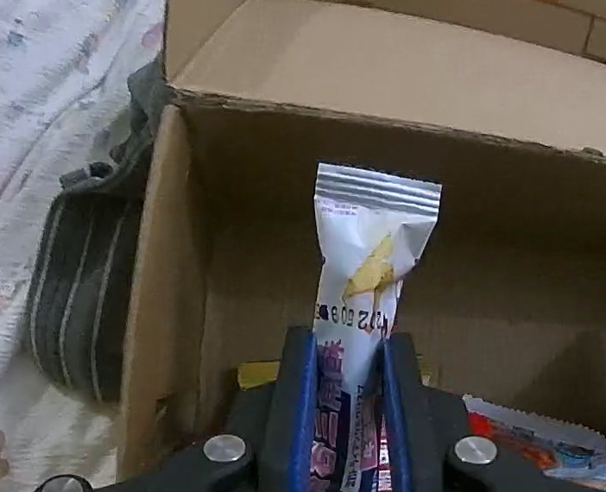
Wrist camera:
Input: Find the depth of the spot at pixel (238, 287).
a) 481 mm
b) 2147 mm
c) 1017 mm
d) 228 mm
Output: d)
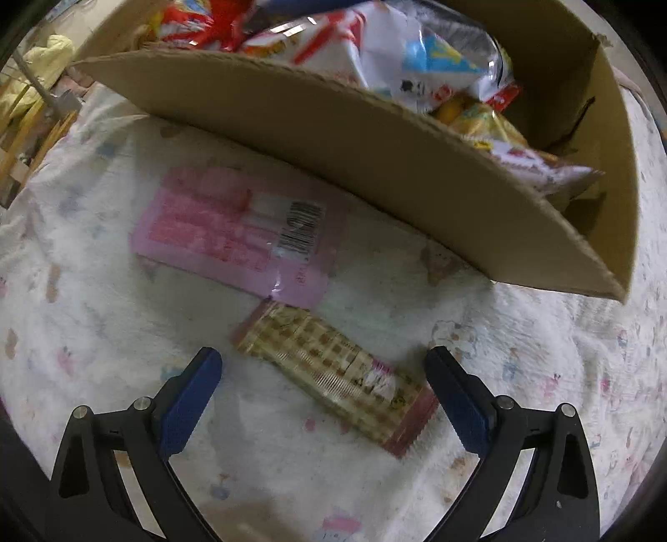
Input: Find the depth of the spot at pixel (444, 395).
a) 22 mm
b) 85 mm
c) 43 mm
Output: b)
